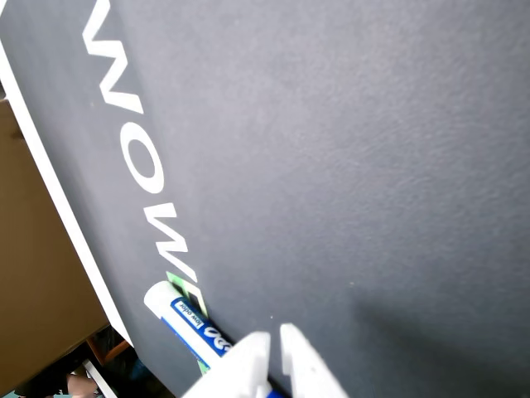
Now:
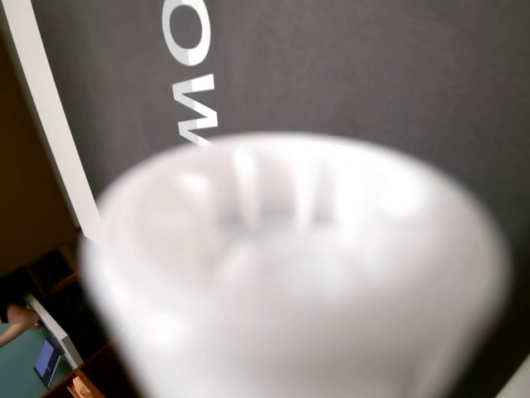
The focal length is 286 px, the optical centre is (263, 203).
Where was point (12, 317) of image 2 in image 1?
[72, 390]
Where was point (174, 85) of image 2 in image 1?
[145, 209]
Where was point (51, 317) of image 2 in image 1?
[108, 387]
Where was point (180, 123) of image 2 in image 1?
[156, 243]
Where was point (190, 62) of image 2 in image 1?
[153, 190]
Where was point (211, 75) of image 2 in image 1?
[171, 203]
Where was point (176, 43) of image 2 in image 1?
[138, 172]
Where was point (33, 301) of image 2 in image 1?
[92, 369]
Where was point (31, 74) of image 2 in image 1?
[49, 185]
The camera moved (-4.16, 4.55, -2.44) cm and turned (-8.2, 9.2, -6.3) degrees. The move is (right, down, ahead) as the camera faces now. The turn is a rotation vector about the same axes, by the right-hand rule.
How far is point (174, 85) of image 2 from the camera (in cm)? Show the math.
Match in image 1: (145, 209)
Lens distortion: small
Corrected for the turn = (145, 209) rotated by (8.2, -9.2, 6.3) degrees = (88, 150)
Disparity in x = 88 - 174 = -86 px
Pixels from centre = 88 - 263 = -175 px
Depth = (focal length * move right - pixels from centre * move ahead) / disparity = (286 * (-4.16) - (-175) * (-2.44)) / (-86) = (-1189.76 - 427) / (-86) = -1616.76 / (-86) = 18.8 cm
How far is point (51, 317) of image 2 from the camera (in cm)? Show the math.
Match in image 1: (108, 387)
Lens distortion: small
Corrected for the turn = (108, 387) rotated by (8.2, -9.2, 6.3) degrees = (39, 329)
Disparity in x = 39 - 51 = -12 px
Pixels from centre = 39 - 263 = -224 px
Depth = (focal length * move right - pixels from centre * move ahead) / disparity = (286 * (-4.16) - (-224) * (-2.44)) / (-12) = (-1189.76 - 546.56) / (-12) = -1736.32 / (-12) = 144.7 cm
